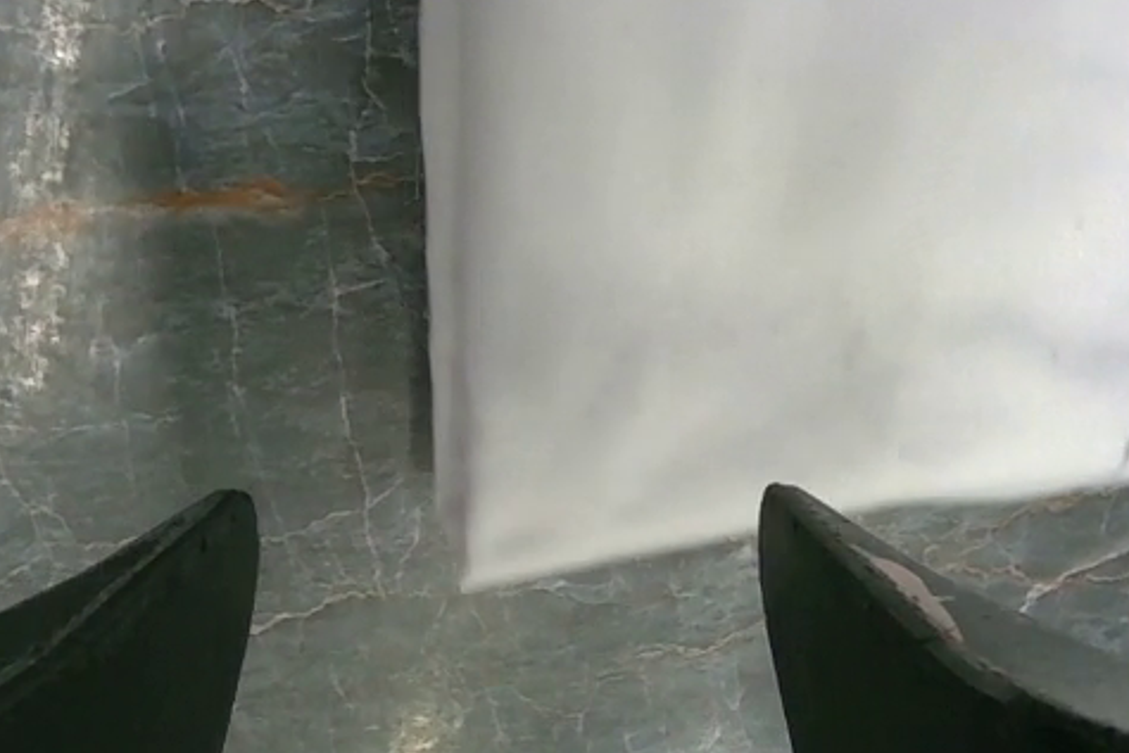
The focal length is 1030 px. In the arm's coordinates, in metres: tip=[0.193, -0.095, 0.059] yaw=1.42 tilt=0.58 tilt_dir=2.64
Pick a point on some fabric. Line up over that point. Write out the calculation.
Fabric: at (963, 122)
Going straight down, the gripper lands at: (444, 396)
Gap right in the picture ≈ 0.092 m
Gap up in the picture ≈ 0.050 m
Picture right, in the arm's axes = (cos(yaw), sin(yaw)) = (cos(1.42), sin(1.42)) = (0.150, 0.989)
Picture up, in the arm's axes = (-sin(yaw), cos(yaw)) = (-0.989, 0.150)
Move = gap right · picture right + gap up · picture up = 0.092 · (0.150, 0.989) + 0.050 · (-0.989, 0.150) = (-0.036, 0.098) m
Target = tip + move = (0.193, -0.095) + (-0.036, 0.098) = (0.157, 0.003) m
Distance to move = √((-0.036)² + 0.098²) = 0.104 m
Lined up already (within 0.02 m)? 0.104 ≥ 0.02, so no
